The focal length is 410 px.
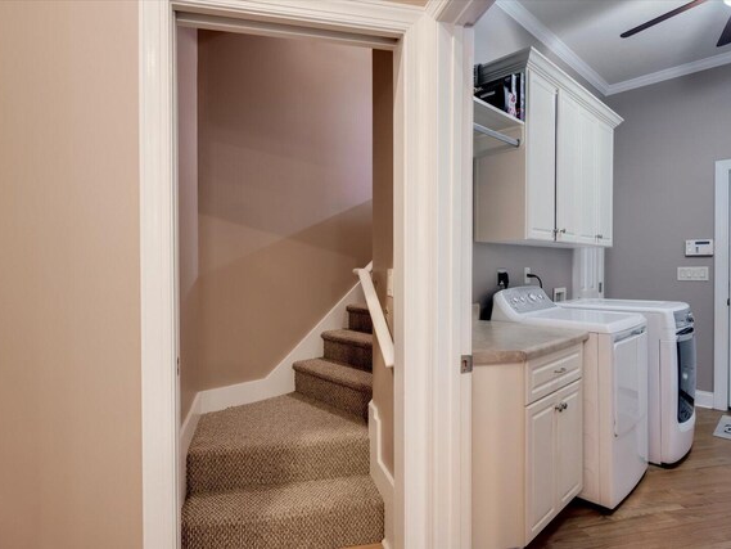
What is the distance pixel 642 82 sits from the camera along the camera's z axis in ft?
13.2

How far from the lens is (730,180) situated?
3632mm

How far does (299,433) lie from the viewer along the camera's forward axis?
2.00 meters

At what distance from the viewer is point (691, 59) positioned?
3687 millimetres

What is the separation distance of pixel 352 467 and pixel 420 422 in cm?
82

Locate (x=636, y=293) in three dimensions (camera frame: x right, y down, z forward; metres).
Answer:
(2.59, 0.18, 4.05)

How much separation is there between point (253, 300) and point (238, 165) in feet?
2.67

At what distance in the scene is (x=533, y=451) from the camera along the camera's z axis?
5.53 ft

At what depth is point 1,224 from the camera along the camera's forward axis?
1082 mm

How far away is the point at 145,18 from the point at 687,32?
3.91 meters

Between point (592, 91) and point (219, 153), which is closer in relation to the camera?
point (219, 153)

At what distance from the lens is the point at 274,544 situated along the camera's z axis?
1.63m

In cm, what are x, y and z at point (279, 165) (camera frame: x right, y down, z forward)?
(-55, -70, 263)

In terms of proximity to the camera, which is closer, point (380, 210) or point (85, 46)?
point (85, 46)

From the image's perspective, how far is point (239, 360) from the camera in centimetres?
243

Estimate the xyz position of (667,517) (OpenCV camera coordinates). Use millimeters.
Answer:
(1492, 1202, 2101)

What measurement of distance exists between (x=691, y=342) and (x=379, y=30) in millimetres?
2813

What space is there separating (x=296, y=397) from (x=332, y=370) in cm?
33

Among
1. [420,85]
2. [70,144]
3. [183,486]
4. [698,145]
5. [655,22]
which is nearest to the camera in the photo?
[70,144]

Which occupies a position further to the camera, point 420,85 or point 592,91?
point 592,91

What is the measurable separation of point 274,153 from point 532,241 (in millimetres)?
1695

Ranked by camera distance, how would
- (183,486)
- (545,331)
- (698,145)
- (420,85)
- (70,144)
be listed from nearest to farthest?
1. (70,144)
2. (420,85)
3. (183,486)
4. (545,331)
5. (698,145)

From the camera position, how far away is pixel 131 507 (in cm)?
114
